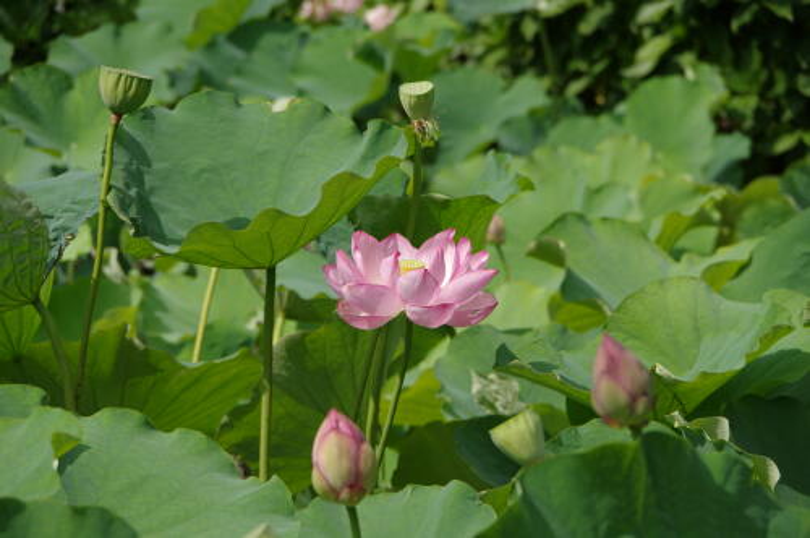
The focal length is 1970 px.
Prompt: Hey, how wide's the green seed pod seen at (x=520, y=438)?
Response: about 0.06 m

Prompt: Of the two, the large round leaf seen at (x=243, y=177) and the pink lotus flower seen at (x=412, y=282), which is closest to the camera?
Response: the pink lotus flower

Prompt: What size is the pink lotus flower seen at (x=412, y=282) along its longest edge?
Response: about 0.19 m

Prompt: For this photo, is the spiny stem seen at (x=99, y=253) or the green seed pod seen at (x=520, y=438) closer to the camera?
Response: the green seed pod

